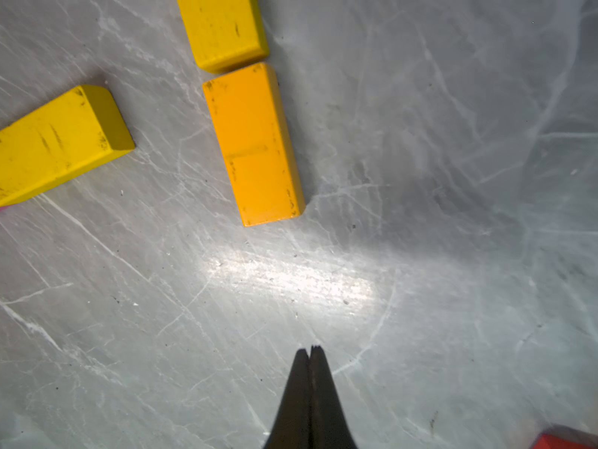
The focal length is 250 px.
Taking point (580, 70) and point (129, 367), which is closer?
point (580, 70)

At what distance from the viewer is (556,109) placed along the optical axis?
94mm

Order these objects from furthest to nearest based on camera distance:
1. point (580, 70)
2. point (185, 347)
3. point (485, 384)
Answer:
1. point (185, 347)
2. point (485, 384)
3. point (580, 70)

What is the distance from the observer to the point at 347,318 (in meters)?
0.142

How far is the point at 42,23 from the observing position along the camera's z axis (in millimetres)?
127

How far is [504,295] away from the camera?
4.73 inches

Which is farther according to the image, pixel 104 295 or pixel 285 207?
pixel 104 295

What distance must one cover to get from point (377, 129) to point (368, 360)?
12.0 cm

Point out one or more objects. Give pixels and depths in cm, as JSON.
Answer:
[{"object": "amber brick", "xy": [256, 143], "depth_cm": 10.9}]

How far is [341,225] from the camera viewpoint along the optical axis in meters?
0.126

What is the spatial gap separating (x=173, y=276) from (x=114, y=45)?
0.377ft

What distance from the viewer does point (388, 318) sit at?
13.7 cm

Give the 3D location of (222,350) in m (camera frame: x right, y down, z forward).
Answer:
(-0.049, 0.076, 0.167)

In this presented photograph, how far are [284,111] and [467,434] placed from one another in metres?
0.202

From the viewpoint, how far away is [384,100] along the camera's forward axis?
0.106 m

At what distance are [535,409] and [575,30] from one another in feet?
0.564

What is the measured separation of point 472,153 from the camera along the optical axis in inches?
4.13

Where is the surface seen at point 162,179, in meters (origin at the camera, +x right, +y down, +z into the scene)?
(-0.073, -0.023, 0.139)
